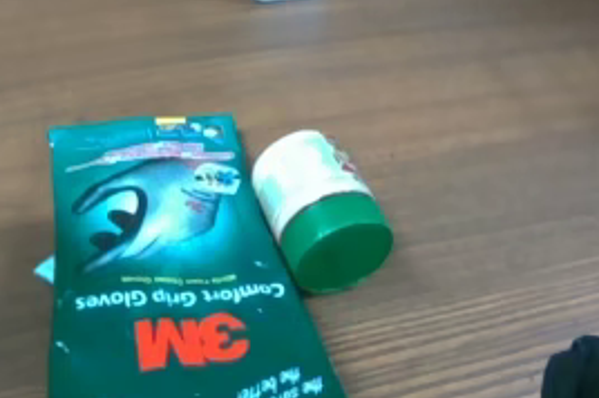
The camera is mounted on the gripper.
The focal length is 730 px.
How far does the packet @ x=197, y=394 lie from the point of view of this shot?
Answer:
About 13.4 inches
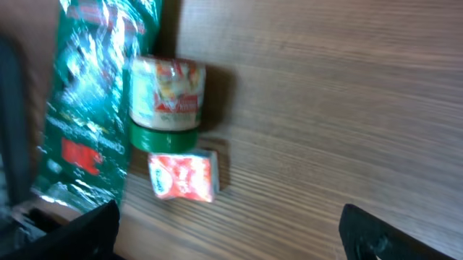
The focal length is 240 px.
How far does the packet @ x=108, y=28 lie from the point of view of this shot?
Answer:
About 9.4 inches
